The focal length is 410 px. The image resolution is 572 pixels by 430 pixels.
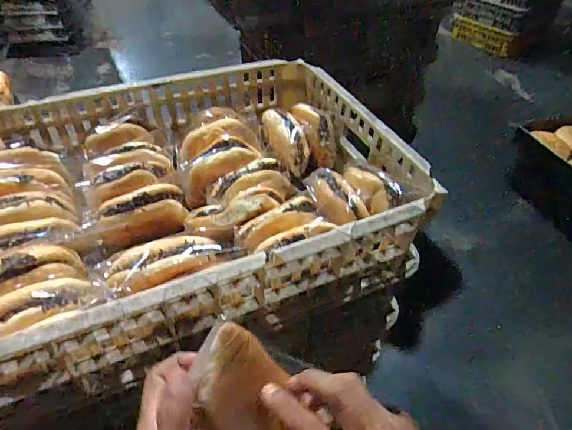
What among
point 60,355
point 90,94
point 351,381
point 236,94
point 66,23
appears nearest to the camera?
point 351,381

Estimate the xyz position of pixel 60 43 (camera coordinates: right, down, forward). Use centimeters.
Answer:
(-119.5, -90.7, 215.1)

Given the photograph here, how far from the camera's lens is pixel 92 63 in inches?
86.49

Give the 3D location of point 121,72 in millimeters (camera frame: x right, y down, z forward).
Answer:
(-936, -809, 2307)

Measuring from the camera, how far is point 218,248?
51.7 cm

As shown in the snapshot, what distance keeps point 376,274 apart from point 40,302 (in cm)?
39.5

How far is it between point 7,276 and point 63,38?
215.9 centimetres

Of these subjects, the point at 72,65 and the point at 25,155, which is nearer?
the point at 25,155

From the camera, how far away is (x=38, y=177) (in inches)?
22.71

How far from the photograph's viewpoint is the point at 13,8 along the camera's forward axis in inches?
82.98

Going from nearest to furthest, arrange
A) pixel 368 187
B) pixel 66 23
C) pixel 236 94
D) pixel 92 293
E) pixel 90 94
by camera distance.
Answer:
1. pixel 92 293
2. pixel 368 187
3. pixel 90 94
4. pixel 236 94
5. pixel 66 23

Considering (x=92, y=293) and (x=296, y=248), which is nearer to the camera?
(x=296, y=248)

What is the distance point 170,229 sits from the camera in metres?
0.56

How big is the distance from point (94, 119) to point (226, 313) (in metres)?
0.40

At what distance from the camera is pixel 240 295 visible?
454 mm

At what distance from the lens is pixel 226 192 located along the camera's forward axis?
0.58 metres

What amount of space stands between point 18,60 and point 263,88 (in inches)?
82.97

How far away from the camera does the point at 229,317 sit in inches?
17.65

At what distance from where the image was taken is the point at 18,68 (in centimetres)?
218.5

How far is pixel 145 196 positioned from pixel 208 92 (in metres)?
0.24

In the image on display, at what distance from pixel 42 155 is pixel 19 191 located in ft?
0.22

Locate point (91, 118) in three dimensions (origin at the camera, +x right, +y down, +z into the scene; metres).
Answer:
(-0.304, -0.151, 0.635)

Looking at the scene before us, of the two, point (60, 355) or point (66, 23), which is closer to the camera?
point (60, 355)
